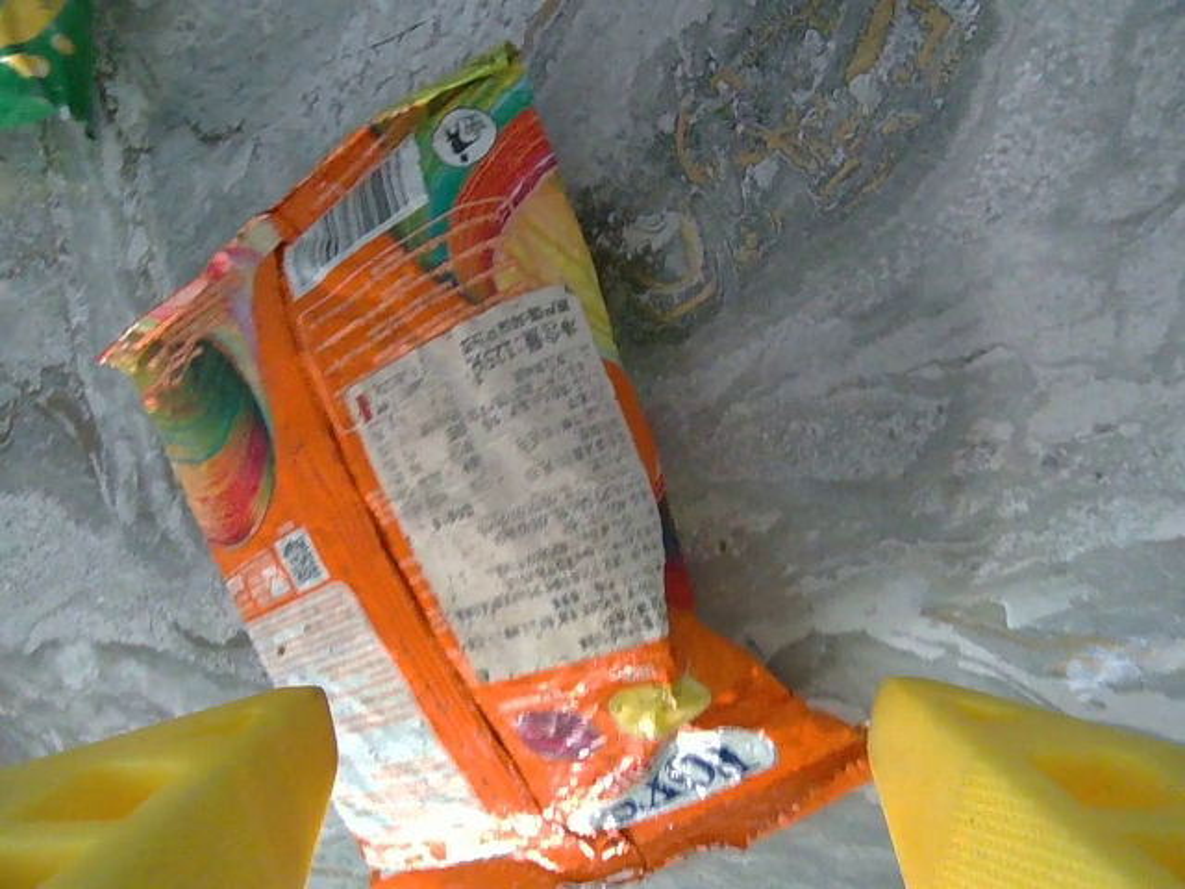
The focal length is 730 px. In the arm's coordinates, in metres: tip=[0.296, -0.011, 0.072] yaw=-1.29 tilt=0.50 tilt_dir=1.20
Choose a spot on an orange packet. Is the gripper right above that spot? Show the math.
Orange packet: pixel (393, 406)
Where the gripper would land: (661, 646)
Error right in the image: about -0.049 m
Error up in the image: about 0.037 m
Image right, in the arm's axes = (cos(yaw), sin(yaw)) = (cos(-1.29), sin(-1.29)) = (0.277, -0.961)
Image up, in the arm's axes = (-sin(yaw), cos(yaw)) = (0.961, 0.277)
Move = error right * image right + error up * image up = -0.049 * (0.277, -0.961) + 0.037 * (0.961, 0.277) = (0.022, 0.057) m
Goal = tip + move = (0.296, -0.011) + (0.022, 0.057) = (0.318, 0.046) m
Distance to move = sqrt(0.022^2 + 0.057^2) = 0.061 m
Lined up (within 0.02 m)? 0.061 >= 0.02, so no
